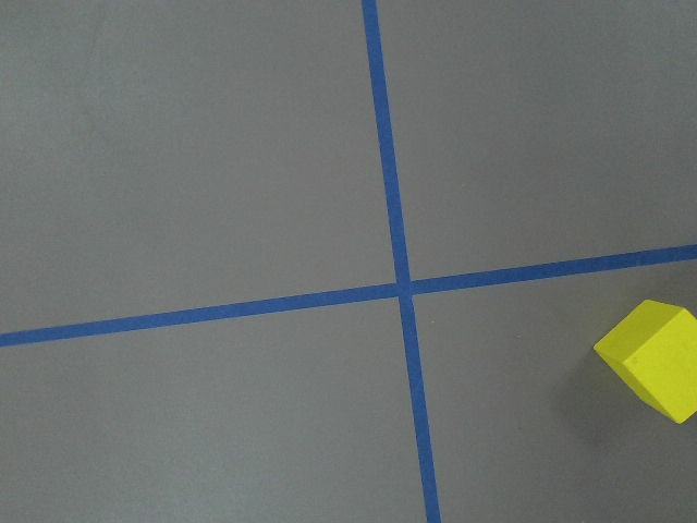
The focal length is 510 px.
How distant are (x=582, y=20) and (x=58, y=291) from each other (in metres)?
0.420

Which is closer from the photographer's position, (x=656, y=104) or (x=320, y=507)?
(x=656, y=104)

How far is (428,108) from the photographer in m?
0.349

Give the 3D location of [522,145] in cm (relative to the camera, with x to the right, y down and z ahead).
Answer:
(11.8, -8.1, 34.5)

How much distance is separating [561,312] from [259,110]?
254 millimetres

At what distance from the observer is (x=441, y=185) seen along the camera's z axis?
35.1 centimetres

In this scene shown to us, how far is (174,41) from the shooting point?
36.2 cm

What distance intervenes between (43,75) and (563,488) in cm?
48.2

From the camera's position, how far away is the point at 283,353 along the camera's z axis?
368mm

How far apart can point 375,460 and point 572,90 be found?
29.2cm

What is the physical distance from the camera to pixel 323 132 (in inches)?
14.02

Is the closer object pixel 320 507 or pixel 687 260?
pixel 687 260

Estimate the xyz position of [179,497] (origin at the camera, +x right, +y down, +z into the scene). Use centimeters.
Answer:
(-12.8, 17.7, 38.2)

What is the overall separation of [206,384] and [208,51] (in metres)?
0.241

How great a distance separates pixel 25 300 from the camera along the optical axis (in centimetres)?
38.4

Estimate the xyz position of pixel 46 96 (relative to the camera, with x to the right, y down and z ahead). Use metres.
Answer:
(-0.224, -0.124, 0.373)

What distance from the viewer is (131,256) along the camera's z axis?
1.228 feet

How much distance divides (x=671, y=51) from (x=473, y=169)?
5.89 inches

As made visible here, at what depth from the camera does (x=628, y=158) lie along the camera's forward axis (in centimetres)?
34.0

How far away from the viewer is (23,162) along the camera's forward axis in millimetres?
377

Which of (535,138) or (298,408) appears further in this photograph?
(298,408)
